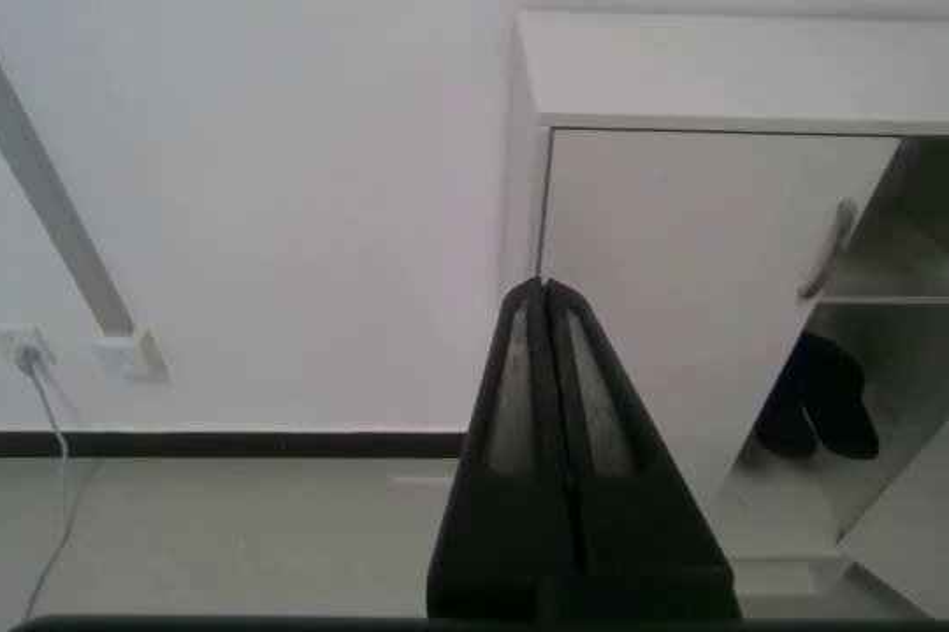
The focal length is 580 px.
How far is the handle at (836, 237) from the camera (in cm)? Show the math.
True span ≈ 10.1 cm
Edges: (808, 299), (853, 201)
Span in pixels = √((853 - 808)² + (299 - 201)²) = 108 px
Distance = focal length × true span / span in pixels = 580 × 10.1 / 108 = 54.2 cm
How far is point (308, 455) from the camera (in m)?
1.191
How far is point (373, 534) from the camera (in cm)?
109.6
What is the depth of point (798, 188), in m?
0.477
